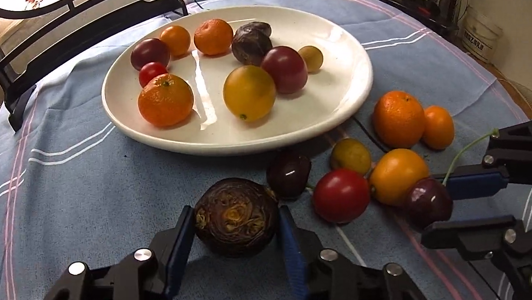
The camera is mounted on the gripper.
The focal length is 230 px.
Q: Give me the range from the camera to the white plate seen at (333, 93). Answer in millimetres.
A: 177 millimetres
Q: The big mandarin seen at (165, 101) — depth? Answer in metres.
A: 0.153 metres
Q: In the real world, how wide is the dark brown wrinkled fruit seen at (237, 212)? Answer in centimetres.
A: 4.1 centimetres
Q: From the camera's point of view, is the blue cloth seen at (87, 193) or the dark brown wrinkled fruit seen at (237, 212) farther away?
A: The blue cloth
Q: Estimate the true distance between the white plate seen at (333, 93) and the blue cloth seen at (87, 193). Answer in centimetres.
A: 21.9 centimetres
